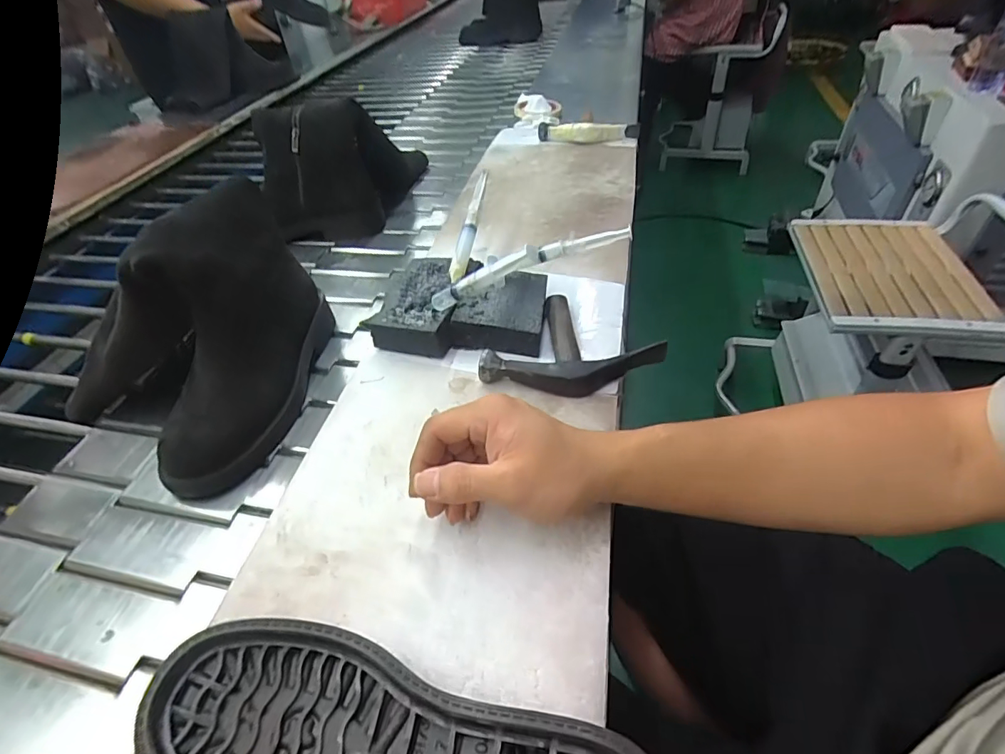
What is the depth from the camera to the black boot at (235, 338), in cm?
48.2
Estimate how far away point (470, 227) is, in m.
0.531
